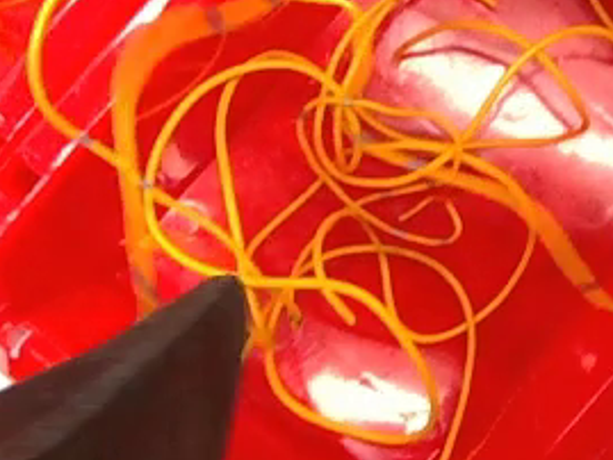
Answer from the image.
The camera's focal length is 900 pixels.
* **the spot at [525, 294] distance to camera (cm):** 23.0
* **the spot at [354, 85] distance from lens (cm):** 22.9
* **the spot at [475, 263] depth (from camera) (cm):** 23.3
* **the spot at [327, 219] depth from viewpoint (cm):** 23.9
